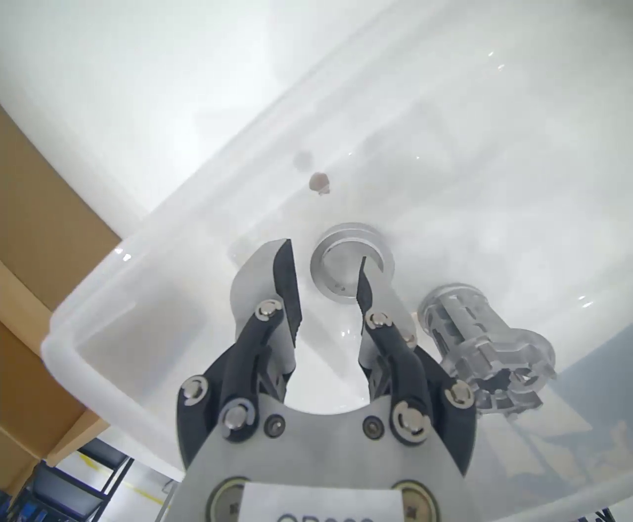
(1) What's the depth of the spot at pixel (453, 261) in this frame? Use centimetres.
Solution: Approx. 14.1 cm.
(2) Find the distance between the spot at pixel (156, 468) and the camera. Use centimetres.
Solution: Approx. 29.7 cm.
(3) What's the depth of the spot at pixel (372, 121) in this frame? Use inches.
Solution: Approx. 4.5 in.
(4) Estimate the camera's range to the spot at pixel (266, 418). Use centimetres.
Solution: Approx. 6.2 cm.
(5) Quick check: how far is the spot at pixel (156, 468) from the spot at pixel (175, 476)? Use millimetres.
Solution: Approx. 28 mm.
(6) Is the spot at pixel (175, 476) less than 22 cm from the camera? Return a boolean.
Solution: False
